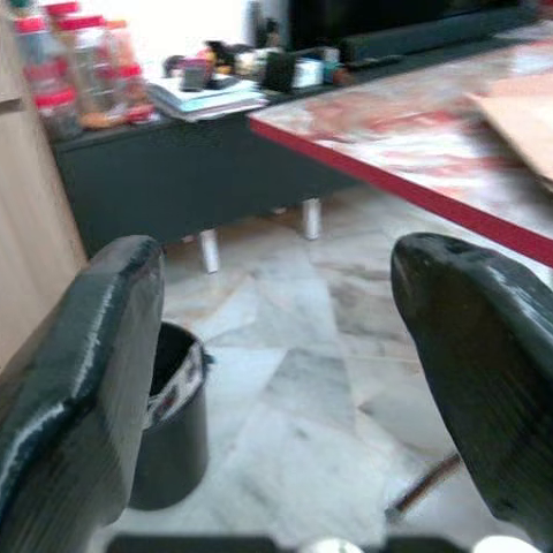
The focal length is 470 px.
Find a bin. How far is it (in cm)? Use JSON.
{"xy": [167, 426], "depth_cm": 78.5}
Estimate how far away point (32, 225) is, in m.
0.997
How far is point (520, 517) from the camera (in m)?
0.067
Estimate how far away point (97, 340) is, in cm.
6.1
